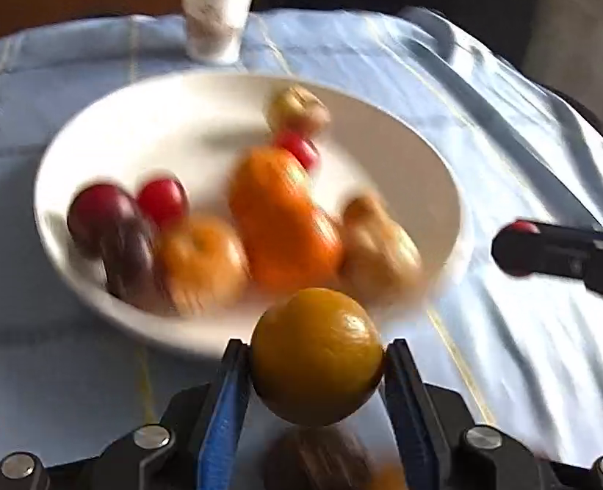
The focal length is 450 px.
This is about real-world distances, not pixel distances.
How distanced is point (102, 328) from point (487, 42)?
62.35 inches

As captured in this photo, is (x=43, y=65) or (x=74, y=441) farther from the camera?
(x=43, y=65)

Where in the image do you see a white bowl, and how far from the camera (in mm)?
[145,131], 301 mm

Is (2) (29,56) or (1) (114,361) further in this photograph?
(2) (29,56)

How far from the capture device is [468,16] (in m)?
1.295

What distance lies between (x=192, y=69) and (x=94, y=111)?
6.78 inches

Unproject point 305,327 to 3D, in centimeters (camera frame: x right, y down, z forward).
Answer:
(0.1, 2.0, 10.8)

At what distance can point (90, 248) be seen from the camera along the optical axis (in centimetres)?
20.5

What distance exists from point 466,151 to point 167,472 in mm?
379

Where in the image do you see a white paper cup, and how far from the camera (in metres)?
(217, 15), 0.392 metres

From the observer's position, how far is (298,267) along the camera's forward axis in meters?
0.209

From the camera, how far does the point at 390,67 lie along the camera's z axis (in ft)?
1.614

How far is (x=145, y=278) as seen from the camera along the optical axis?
0.185 m

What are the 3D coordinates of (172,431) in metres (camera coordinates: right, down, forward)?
(-0.024, 0.035, 0.077)

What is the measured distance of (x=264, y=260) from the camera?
20.9cm

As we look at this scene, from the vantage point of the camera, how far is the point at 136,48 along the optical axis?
43.8 centimetres

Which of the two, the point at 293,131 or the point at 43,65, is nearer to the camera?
the point at 293,131

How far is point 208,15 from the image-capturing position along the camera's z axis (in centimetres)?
39.1

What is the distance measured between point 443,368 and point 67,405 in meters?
0.186
